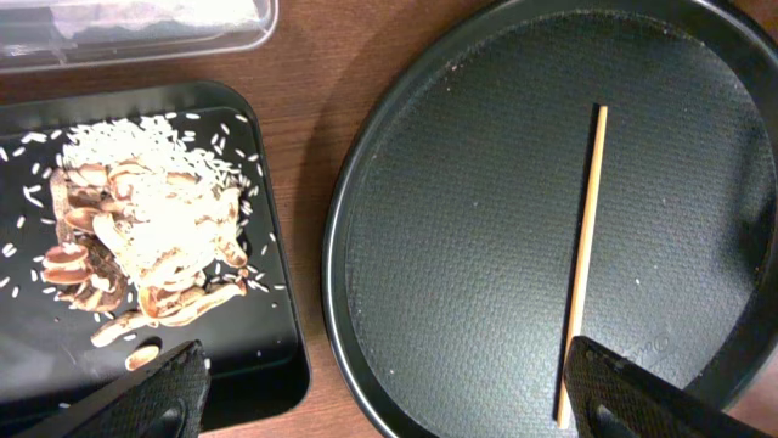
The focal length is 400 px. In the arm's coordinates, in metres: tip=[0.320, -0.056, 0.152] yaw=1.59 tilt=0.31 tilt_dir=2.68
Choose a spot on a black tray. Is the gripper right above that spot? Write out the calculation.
Black tray: pixel (55, 369)
Spot straight below the gripper: (351, 228)
Gap right in the picture ≈ -0.181 m
Gap up in the picture ≈ -0.085 m
Picture right, in the arm's axes = (cos(yaw), sin(yaw)) = (cos(1.59), sin(1.59)) = (-0.019, 1.000)
Picture up, in the arm's axes = (-sin(yaw), cos(yaw)) = (-1.000, -0.019)
Move = gap right · picture right + gap up · picture up = -0.181 · (-0.019, 1.000) + (-0.085) · (-1.000, -0.019) = (0.088, -0.179) m
New position = tip + move = (0.320, -0.056) + (0.088, -0.179) = (0.408, -0.235) m
Distance to move = √(0.088² + (-0.179)²) = 0.199 m
Lined up (within 0.02 m)? 0.199 ≥ 0.02, so no
